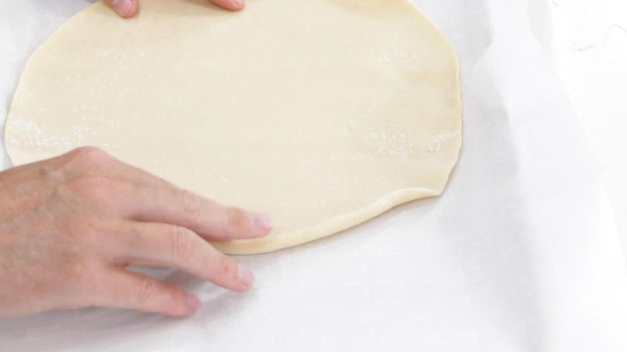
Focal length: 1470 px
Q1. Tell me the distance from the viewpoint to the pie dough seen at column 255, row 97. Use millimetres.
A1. 923 mm

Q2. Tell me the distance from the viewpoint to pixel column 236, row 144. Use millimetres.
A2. 894 mm

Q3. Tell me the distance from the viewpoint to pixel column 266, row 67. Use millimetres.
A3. 943 mm

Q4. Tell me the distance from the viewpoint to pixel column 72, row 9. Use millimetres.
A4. 988 mm

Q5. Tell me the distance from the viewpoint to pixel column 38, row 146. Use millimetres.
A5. 888 mm

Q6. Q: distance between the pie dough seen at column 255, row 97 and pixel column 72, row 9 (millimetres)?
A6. 154 mm

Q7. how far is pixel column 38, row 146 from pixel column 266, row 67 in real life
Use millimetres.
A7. 152 mm

